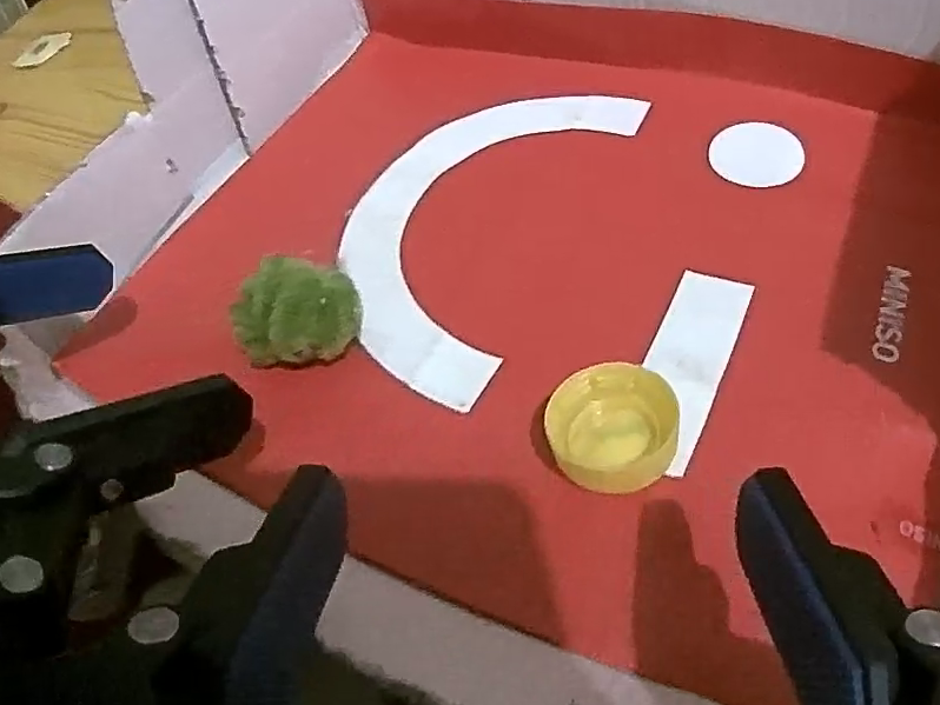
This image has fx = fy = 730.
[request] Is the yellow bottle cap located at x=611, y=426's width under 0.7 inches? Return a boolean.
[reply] False
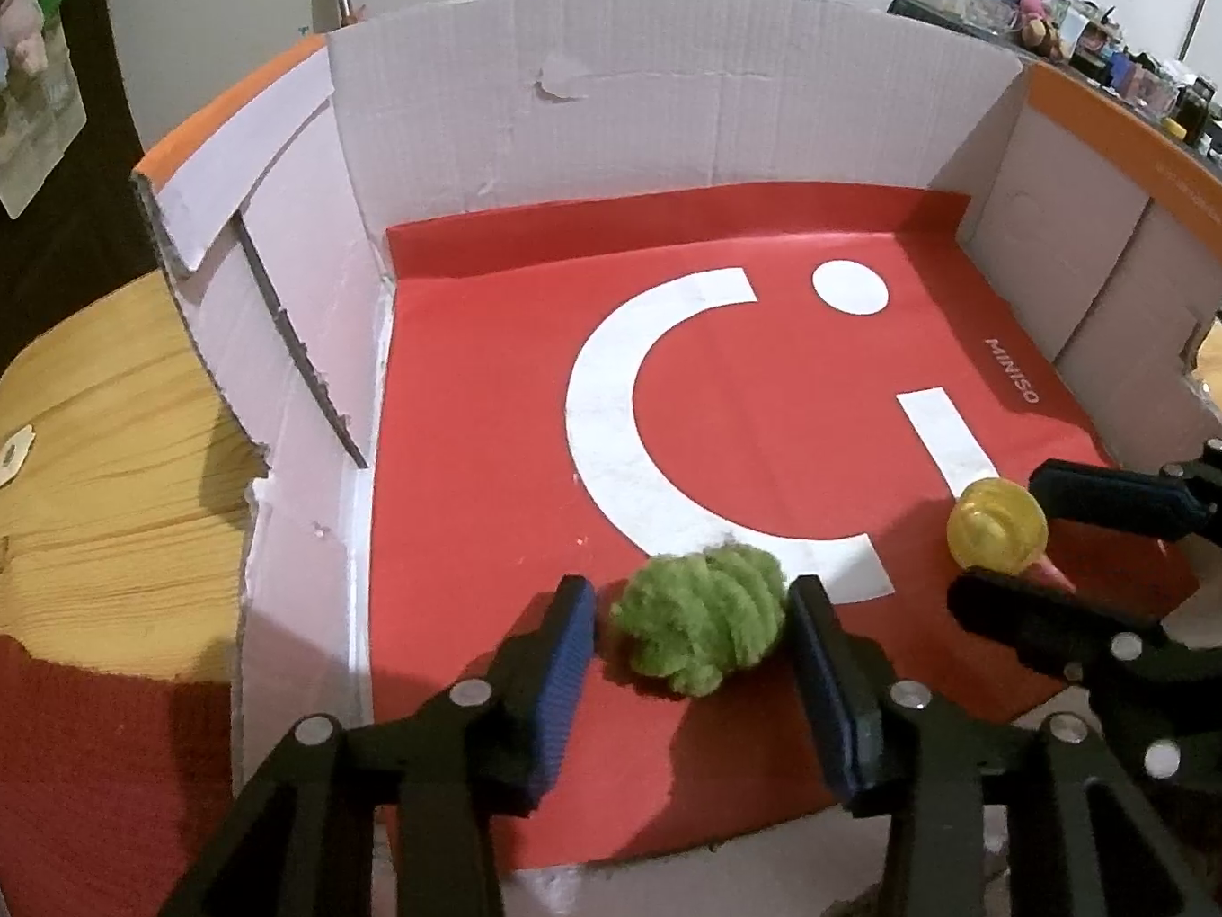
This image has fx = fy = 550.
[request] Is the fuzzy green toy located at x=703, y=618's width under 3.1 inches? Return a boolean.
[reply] True
